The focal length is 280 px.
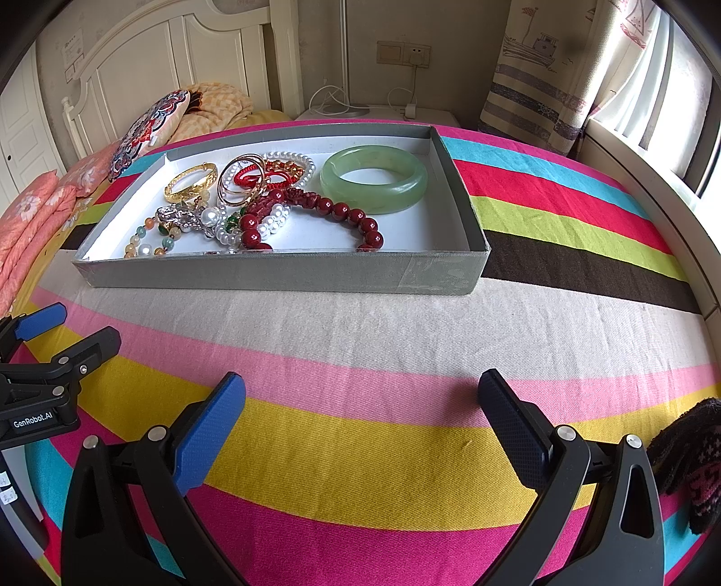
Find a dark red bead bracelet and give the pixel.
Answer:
[334, 212]

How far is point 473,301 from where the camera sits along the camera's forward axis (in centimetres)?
13.8

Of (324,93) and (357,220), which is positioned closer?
(357,220)

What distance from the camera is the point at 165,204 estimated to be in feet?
0.66

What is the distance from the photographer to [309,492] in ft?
0.29

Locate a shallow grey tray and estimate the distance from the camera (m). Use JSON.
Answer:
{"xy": [280, 273], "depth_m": 0.132}

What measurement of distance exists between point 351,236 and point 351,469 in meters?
0.12

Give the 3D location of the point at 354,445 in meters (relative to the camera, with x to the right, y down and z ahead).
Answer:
(-0.004, 0.055, 0.100)

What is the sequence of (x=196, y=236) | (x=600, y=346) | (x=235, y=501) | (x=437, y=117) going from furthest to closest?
(x=437, y=117) → (x=196, y=236) → (x=600, y=346) → (x=235, y=501)

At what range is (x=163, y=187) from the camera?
8.66 inches

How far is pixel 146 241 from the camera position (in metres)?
0.17

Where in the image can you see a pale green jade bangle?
(373,178)

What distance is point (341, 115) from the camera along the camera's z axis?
66.6 centimetres

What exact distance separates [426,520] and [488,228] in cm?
17.4

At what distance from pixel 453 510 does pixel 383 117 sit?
0.84 meters

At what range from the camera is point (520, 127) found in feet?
1.58

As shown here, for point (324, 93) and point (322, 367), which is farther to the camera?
point (324, 93)

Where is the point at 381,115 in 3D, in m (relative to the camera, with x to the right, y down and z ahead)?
(0.050, -0.549, 0.675)

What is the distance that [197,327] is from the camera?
13.1 cm

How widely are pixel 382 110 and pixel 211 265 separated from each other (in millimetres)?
830
